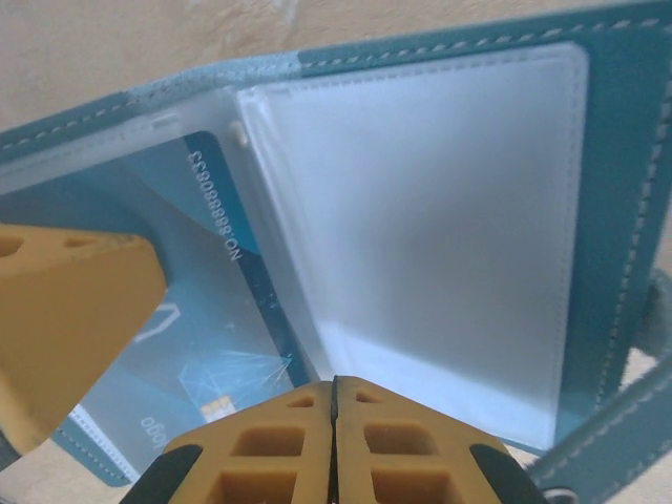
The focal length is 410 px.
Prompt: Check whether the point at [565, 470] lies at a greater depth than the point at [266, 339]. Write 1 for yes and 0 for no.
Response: 0

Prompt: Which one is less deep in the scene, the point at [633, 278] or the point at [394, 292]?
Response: Comparing how far the point at [633, 278] and the point at [394, 292] are from the camera, the nearer is the point at [633, 278].

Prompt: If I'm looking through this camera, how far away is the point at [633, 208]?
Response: Looking through the camera, the point at [633, 208] is about 2.7 in away.

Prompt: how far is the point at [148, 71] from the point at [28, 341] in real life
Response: The segment joining the point at [28, 341] and the point at [148, 71] has a length of 4.1 in.

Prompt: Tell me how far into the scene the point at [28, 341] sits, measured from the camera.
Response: Relative to the camera, the point at [28, 341] sits at a depth of 2.7 in.

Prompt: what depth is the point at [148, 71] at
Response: The point at [148, 71] is at a depth of 5.5 in.

